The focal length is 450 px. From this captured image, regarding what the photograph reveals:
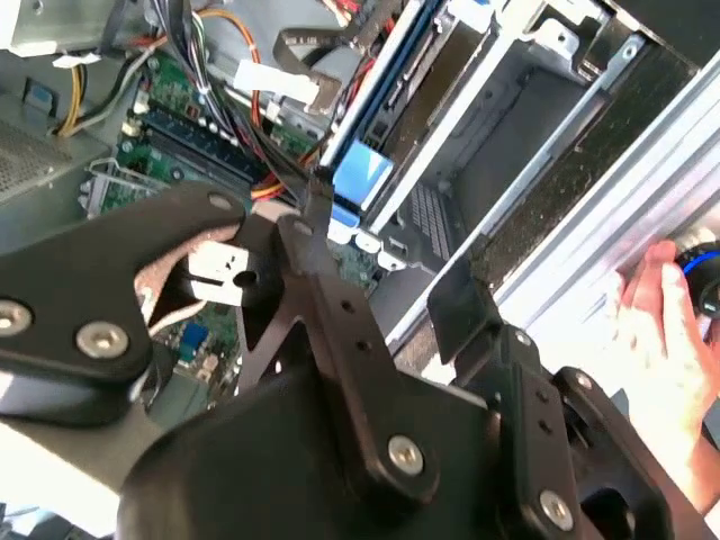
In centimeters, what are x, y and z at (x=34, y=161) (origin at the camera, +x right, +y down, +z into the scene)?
(-22.8, -7.5, 31.1)

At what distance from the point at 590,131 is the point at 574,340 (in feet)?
1.049

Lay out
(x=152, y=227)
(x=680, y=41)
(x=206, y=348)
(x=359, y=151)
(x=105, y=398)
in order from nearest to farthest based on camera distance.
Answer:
(x=105, y=398) → (x=152, y=227) → (x=680, y=41) → (x=359, y=151) → (x=206, y=348)

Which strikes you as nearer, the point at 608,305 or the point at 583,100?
the point at 583,100

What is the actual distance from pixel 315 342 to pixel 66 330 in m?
0.039

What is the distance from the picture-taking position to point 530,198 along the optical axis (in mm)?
194

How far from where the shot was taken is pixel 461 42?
0.184 m

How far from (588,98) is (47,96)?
39.0 cm

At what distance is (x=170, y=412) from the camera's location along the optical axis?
0.390 meters

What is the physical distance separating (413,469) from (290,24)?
337mm

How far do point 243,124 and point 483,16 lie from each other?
0.551 feet

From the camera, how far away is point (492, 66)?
0.612ft

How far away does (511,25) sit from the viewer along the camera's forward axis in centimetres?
17.9

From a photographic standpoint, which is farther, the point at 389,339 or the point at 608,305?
the point at 608,305

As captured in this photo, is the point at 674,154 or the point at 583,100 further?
the point at 674,154

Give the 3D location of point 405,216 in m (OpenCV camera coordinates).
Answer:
(0.030, -0.032, 0.279)

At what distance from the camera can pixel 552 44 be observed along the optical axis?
17.7 centimetres

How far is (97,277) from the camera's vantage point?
0.230ft

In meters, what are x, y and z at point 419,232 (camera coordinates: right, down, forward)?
(0.037, -0.022, 0.271)

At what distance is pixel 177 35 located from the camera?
0.810 feet

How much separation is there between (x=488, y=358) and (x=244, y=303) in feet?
0.198

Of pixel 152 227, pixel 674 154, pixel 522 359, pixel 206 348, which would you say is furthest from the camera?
pixel 206 348

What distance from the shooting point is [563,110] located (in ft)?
0.730
